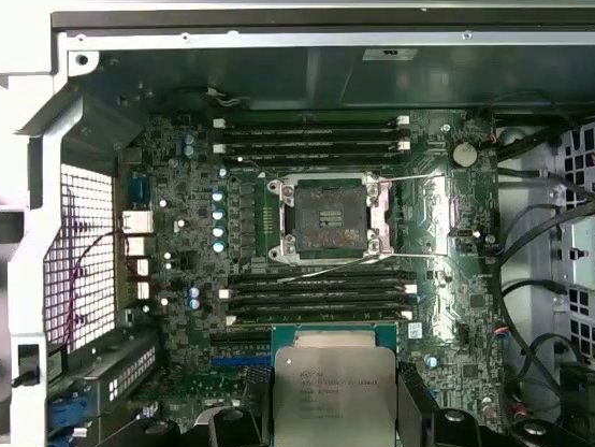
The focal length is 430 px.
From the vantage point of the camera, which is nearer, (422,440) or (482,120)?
(422,440)

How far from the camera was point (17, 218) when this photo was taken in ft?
1.125

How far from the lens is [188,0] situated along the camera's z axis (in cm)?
37.4

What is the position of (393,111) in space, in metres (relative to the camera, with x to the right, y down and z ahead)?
(0.080, -0.094, 0.352)

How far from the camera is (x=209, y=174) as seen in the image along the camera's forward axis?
352mm

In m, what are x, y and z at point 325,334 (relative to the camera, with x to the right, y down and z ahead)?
(0.010, 0.040, 0.154)

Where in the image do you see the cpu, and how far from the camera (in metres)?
[333, 395], 0.149 metres

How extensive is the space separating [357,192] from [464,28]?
166 millimetres

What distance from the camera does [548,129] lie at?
362 mm

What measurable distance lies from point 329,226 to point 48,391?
8.62 inches

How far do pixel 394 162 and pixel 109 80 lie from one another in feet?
0.720

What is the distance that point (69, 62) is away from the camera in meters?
0.205

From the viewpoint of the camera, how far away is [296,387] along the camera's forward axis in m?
0.149

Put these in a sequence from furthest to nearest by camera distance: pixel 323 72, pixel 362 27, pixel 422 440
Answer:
pixel 323 72
pixel 362 27
pixel 422 440

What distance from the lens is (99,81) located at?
0.749ft

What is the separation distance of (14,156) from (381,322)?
346mm

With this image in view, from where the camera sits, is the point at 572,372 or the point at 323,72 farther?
the point at 572,372

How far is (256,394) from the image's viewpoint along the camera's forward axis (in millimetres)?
131
